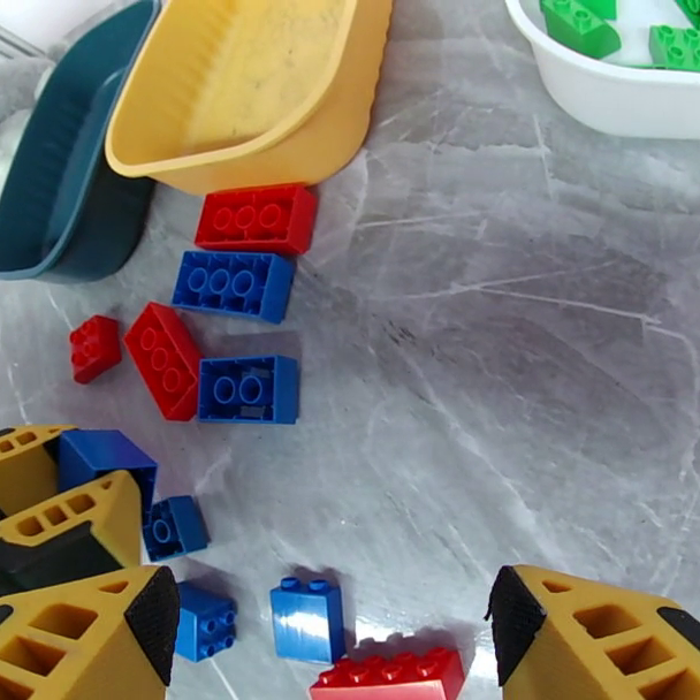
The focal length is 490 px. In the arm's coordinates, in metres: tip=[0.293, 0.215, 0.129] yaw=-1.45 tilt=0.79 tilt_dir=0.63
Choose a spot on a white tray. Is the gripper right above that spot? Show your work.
White tray: pixel (619, 100)
Where the gripper would land: (461, 515)
Offset right in the picture: about 0.092 m
Offset up in the picture: about 0.160 m
Picture right, in the arm's axes = (cos(yaw), sin(yaw)) = (cos(-1.45), sin(-1.45)) = (0.121, -0.993)
Picture up, in the arm's axes = (-sin(yaw), cos(yaw)) = (0.993, 0.121)
Move = offset right * picture right + offset up * picture up = 0.092 * (0.121, -0.993) + 0.160 * (0.993, 0.121) = (0.170, -0.072) m
New position = tip + move = (0.293, 0.215) + (0.170, -0.072) = (0.463, 0.143) m
Length of the move = sqrt(0.170^2 + (-0.072)^2) = 0.185 m
Lined up (within 0.02 m)? 0.185 >= 0.02, so no
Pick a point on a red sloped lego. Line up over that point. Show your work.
Red sloped lego: pixel (159, 343)
Where the gripper would land: (461, 515)
Offset right in the picture: about -0.159 m
Offset up in the picture: about 0.088 m
Picture right, in the arm's axes = (cos(yaw), sin(yaw)) = (cos(-1.45), sin(-1.45)) = (0.121, -0.993)
Picture up, in the arm's axes = (-sin(yaw), cos(yaw)) = (0.993, 0.121)
Move = offset right * picture right + offset up * picture up = -0.159 * (0.121, -0.993) + 0.088 * (0.993, 0.121) = (0.068, 0.169) m
New position = tip + move = (0.293, 0.215) + (0.068, 0.169) = (0.361, 0.384) m
Length of the move = sqrt(0.068^2 + 0.169^2) = 0.182 m
Already lined up (within 0.02 m)? 0.182 >= 0.02, so no
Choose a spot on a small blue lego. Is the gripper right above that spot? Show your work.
Small blue lego: pixel (306, 610)
Where the gripper would land: (461, 515)
Offset right in the picture: about -0.068 m
Offset up in the picture: about -0.047 m
Picture right, in the arm's axes = (cos(yaw), sin(yaw)) = (cos(-1.45), sin(-1.45)) = (0.121, -0.993)
Picture up, in the arm's axes = (-sin(yaw), cos(yaw)) = (0.993, 0.121)
Move = offset right * picture right + offset up * picture up = -0.068 * (0.121, -0.993) + (-0.047) * (0.993, 0.121) = (-0.055, 0.062) m
New position = tip + move = (0.293, 0.215) + (-0.055, 0.062) = (0.238, 0.277) m
Length of the move = sqrt((-0.055)^2 + 0.062^2) = 0.083 m
Lined up (within 0.02 m)? 0.083 >= 0.02, so no
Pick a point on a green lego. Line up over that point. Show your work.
Green lego: pixel (677, 50)
Where the gripper would land: (461, 515)
Offset right in the picture: about 0.145 m
Offset up in the picture: about 0.207 m
Picture right, in the arm's axes = (cos(yaw), sin(yaw)) = (cos(-1.45), sin(-1.45)) = (0.121, -0.993)
Picture up, in the arm's axes = (-sin(yaw), cos(yaw)) = (0.993, 0.121)
Move = offset right * picture right + offset up * picture up = 0.145 * (0.121, -0.993) + 0.207 * (0.993, 0.121) = (0.223, -0.119) m
New position = tip + move = (0.293, 0.215) + (0.223, -0.119) = (0.516, 0.096) m
Length of the move = sqrt(0.223^2 + (-0.119)^2) = 0.253 m
Already lined up (within 0.02 m)? 0.253 >= 0.02, so no
